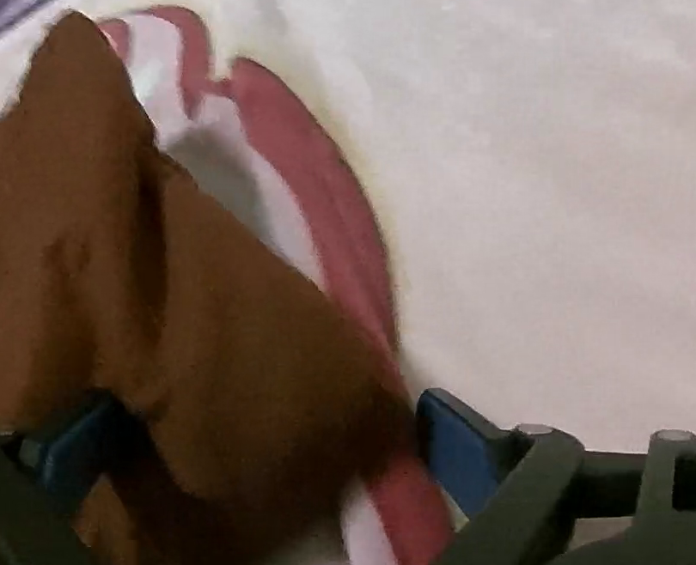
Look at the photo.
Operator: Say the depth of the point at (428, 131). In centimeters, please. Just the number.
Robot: 20.1
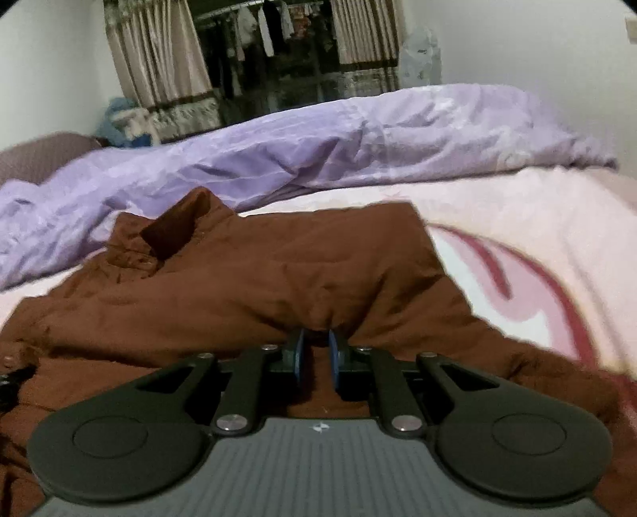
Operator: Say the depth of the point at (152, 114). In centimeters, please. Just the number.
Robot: 176.8
